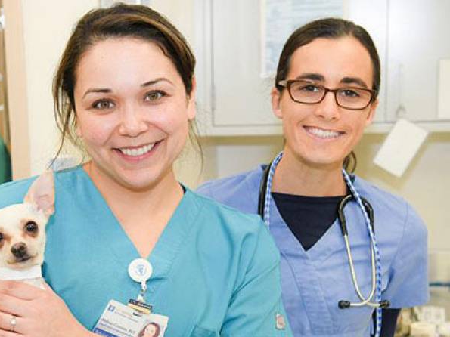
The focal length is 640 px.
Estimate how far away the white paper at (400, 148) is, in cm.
240.0
